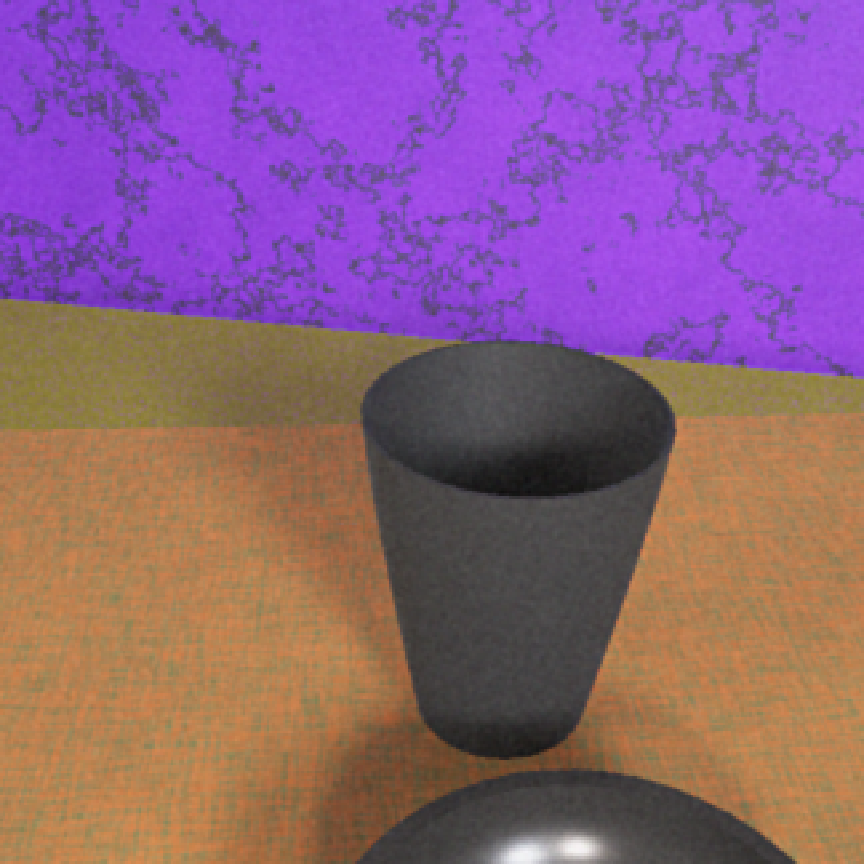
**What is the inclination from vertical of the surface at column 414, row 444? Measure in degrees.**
about 7°

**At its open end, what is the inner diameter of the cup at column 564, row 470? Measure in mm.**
about 77 millimetres

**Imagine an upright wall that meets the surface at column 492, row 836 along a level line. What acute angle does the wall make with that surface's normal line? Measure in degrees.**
about 62°

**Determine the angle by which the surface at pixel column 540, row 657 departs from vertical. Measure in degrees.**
about 9°

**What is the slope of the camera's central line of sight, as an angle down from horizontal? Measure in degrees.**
about 31°

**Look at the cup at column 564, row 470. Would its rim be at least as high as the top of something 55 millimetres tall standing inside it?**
yes

